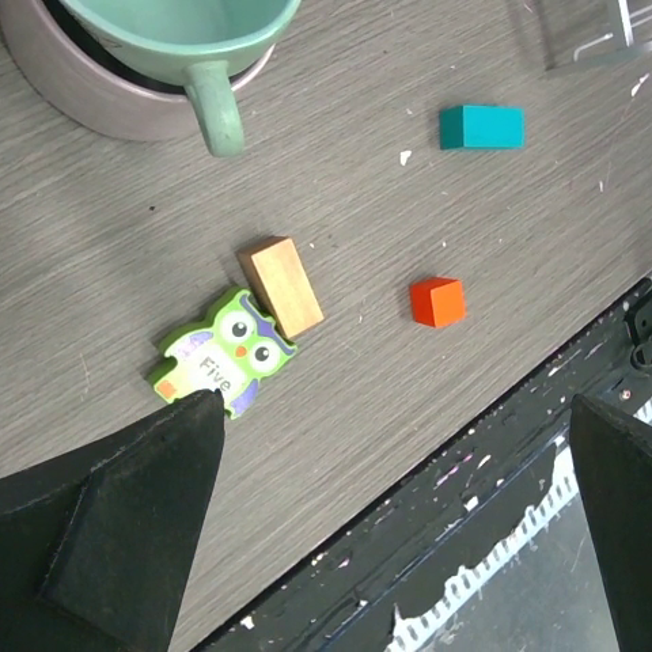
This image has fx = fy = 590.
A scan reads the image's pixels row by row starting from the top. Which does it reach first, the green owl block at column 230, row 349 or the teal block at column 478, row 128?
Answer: the teal block
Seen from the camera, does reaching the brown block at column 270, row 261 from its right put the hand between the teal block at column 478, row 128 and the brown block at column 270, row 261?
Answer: yes
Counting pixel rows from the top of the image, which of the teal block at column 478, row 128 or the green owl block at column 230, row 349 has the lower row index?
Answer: the teal block
